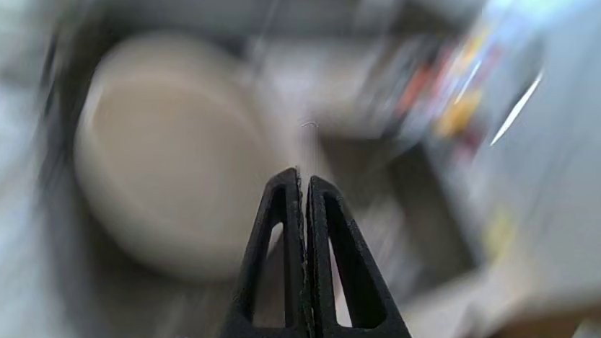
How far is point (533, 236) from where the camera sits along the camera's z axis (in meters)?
1.218

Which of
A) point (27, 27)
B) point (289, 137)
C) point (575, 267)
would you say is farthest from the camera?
point (575, 267)

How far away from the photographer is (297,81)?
992mm

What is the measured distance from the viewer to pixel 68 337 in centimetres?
45.5

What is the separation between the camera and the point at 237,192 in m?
0.538

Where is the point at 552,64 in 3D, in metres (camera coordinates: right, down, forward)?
(0.584, -0.241, 1.179)

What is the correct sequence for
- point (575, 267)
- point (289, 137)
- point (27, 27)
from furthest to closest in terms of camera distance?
point (575, 267)
point (289, 137)
point (27, 27)

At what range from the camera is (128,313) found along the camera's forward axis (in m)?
0.504

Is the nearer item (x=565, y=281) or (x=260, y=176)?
(x=260, y=176)

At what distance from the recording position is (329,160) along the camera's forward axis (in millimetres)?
932

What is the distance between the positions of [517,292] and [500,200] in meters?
0.245

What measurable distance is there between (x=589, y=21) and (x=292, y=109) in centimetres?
69.8

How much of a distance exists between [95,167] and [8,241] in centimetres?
16.2

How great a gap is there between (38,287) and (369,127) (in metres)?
0.781

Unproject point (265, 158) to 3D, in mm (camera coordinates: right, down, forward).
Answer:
(-43, -11, 554)

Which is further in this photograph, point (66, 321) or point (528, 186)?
point (528, 186)

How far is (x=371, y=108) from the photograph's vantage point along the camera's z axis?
1.133m

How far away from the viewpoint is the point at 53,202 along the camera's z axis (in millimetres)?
514

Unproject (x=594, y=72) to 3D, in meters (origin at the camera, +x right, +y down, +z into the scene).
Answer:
(0.644, -0.210, 1.120)

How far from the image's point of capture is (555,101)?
3.863ft

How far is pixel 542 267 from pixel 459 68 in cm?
53.6

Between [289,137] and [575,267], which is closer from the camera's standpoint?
[289,137]

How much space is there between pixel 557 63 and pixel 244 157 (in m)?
0.930
